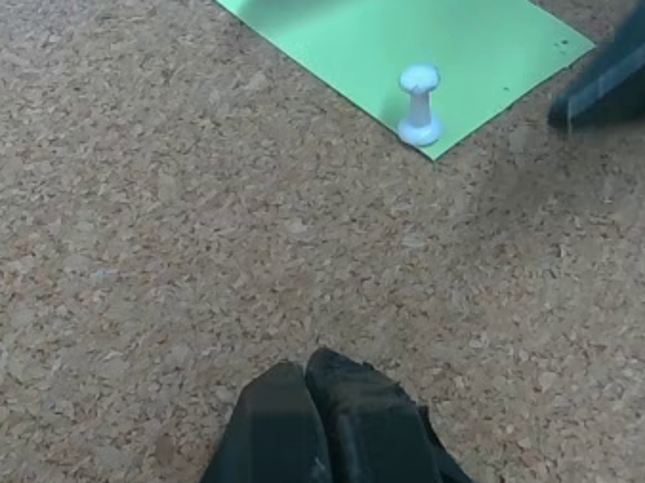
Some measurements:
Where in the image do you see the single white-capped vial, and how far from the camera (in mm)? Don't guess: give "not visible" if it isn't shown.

not visible

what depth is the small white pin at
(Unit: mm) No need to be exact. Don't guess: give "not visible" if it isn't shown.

136

